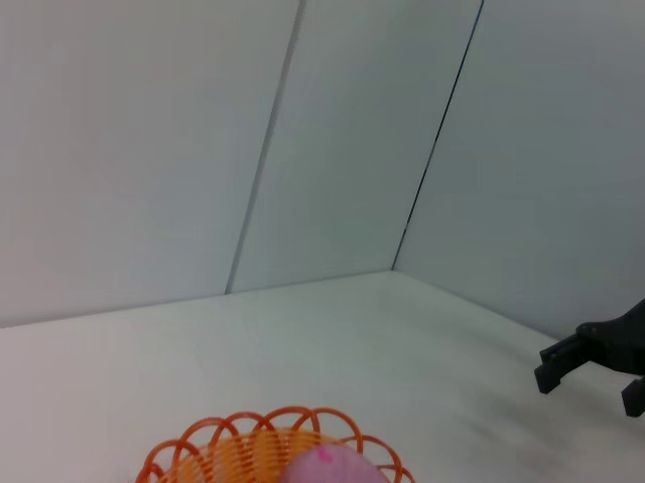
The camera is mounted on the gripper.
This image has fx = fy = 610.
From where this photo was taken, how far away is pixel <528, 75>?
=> 85.0 centimeters
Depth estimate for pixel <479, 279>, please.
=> 91.5 centimeters
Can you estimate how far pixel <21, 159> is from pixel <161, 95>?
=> 12.3 centimeters
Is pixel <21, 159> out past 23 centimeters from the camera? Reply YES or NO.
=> YES
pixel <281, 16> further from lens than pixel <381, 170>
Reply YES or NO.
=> NO
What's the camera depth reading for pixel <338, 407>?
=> 49.8 centimeters
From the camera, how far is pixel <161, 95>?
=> 50.5 centimeters
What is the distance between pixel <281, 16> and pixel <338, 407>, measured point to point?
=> 35.6 centimeters
